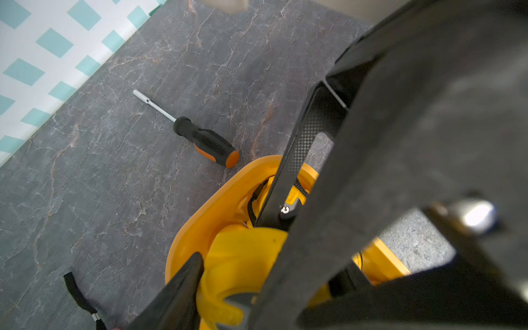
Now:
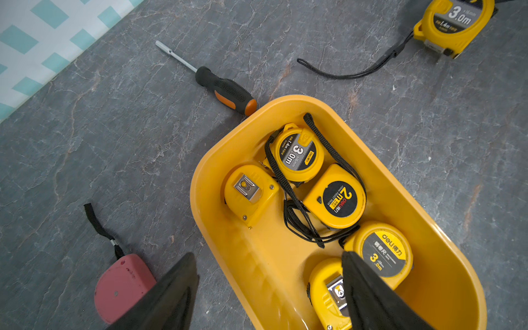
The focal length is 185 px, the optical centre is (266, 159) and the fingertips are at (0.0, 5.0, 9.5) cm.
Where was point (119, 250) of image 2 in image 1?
[102, 325]
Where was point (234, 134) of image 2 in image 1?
[218, 195]
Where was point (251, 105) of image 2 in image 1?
[232, 157]
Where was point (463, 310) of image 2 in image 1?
out of view
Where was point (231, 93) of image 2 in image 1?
[210, 147]
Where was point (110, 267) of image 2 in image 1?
out of view
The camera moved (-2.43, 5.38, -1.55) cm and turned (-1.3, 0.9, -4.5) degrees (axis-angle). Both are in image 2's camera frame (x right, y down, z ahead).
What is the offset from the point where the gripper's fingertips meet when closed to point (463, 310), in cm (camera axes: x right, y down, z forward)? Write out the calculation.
In image 1: out of view, so can't triangulate
Estimated depth ≈ 14.9 cm
Right of the camera ≈ 15.9 cm
Down from the camera ≈ 11.4 cm
Offset = (right, down, depth) - fingertips = (15.9, 11.4, 14.9) - (0.0, 5.0, 9.5) = (15.9, 6.4, 5.4) cm
Between the fingers? no
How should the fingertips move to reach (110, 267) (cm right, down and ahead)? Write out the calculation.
In image 1: out of view, so can't triangulate
Estimated depth ≈ 21.4 cm
Right of the camera ≈ -18.1 cm
Down from the camera ≈ 11.8 cm
Offset = (right, down, depth) - fingertips = (-18.1, 11.8, 21.4) - (0.0, 5.0, 9.5) = (-18.1, 6.8, 11.9) cm
Between the fingers? no
